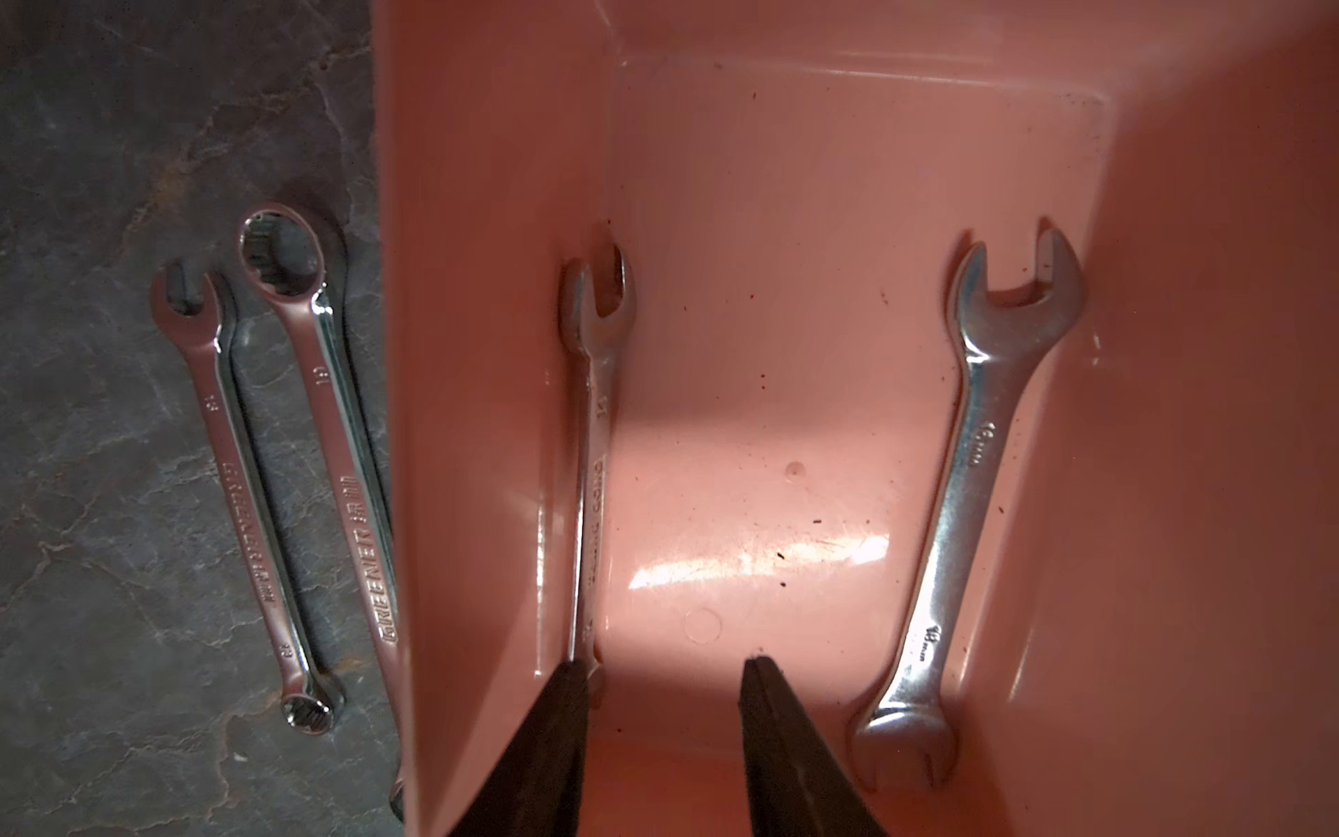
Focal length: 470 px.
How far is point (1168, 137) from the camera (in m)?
0.11
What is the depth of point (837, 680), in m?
0.16
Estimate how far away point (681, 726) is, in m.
0.17
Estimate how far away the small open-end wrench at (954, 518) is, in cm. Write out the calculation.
Actual size ≈ 15.4 cm
Opposite edges: (879, 786), (1014, 307)
Size in pixels = sqrt((1014 - 879)^2 + (786 - 307)^2) = 498 px
Depth = focal length * actual size / size in pixels = 470 * 15.4 / 498 = 14.5 cm
